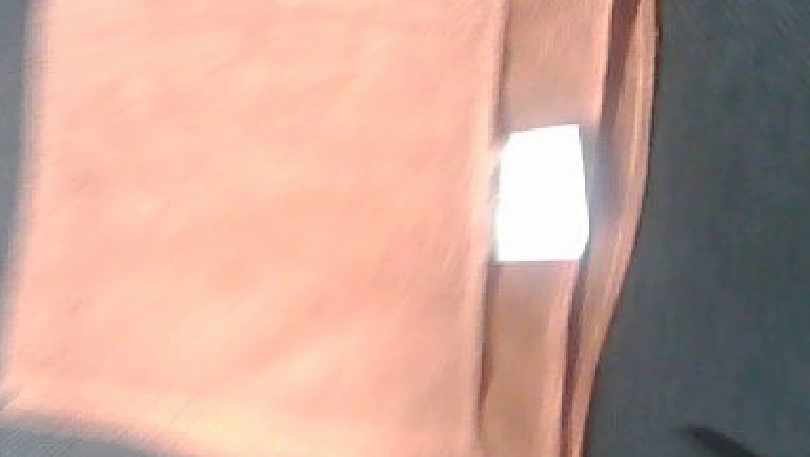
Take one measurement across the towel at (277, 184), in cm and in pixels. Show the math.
Real size: about 17.2 cm
Edges: (24, 155), (634, 225)
Size in the image = sqrt((634 - 24)^2 + (225 - 155)^2) = 614 px
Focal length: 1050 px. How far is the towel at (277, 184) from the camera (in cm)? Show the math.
Distance = focal length * real size / size in the image = 1050 * 17.2 / 614 = 29.4 cm
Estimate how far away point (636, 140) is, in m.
0.25
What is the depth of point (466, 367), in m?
0.26
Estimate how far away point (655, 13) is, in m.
0.25
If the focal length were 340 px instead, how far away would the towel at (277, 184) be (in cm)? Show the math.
Distance = focal length * real size / size in the image = 340 * 17.2 / 614 = 9.5 cm
